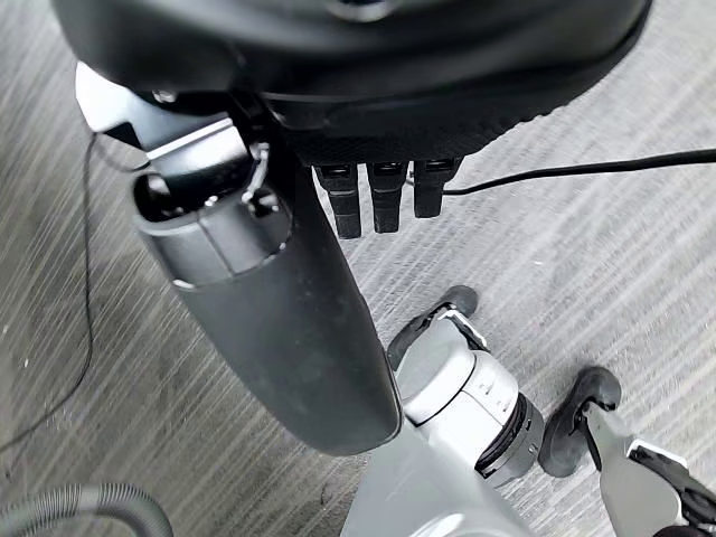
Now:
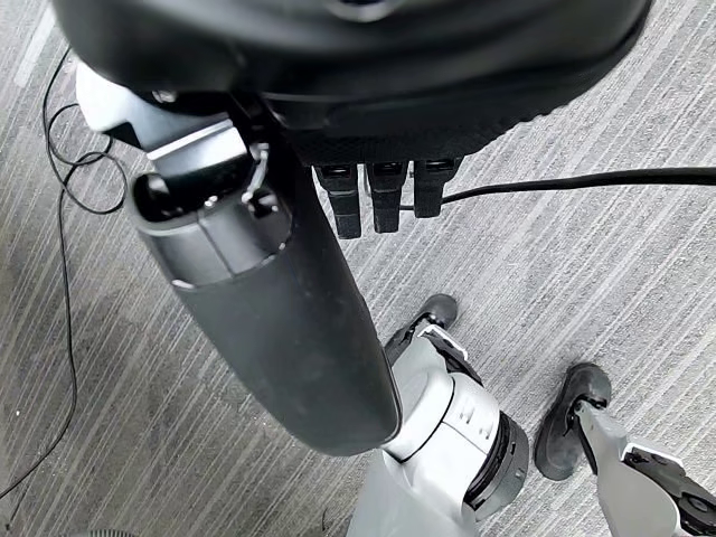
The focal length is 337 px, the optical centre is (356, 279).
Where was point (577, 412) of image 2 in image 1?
[585, 413]
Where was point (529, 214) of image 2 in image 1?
[561, 214]
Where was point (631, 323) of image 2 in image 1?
[649, 333]
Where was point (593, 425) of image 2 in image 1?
[600, 425]
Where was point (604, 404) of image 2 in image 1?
[613, 407]
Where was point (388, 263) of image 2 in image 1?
[413, 250]
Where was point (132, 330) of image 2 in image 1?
[148, 292]
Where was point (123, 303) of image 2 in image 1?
[142, 264]
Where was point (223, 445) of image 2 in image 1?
[230, 413]
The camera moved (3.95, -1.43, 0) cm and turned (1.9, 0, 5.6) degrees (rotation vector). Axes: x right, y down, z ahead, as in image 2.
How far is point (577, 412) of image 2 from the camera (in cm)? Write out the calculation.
Same point in image 1: (585, 413)
Lens distortion: small
Corrected for the turn = (585, 413) rotated by (-1.9, 0, -5.6) degrees = (601, 403)
Parallax in x = 601 − 577 = 24 px
Pixels from centre = 601 − 356 = 245 px
Depth = (focal length × move right − pixels from centre × move ahead) ÷ parallax = (337 × 3.95 − 245 × 0) ÷ 24 = (1331.15 − 0) ÷ 24 = 1331.15 ÷ 24 = 55.5 cm
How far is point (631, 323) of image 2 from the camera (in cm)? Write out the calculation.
Same point in image 1: (649, 333)
Lens distortion: small
Corrected for the turn = (649, 333) rotated by (-1.9, 0, -5.6) degrees = (655, 315)
Parallax in x = 655 − 631 = 24 px
Pixels from centre = 655 − 356 = 299 px
Depth = (focal length × move right − pixels from centre × move ahead) ÷ parallax = (337 × 3.95 − 299 × 0) ÷ 24 = (1331.15 − 0) ÷ 24 = 1331.15 ÷ 24 = 55.5 cm
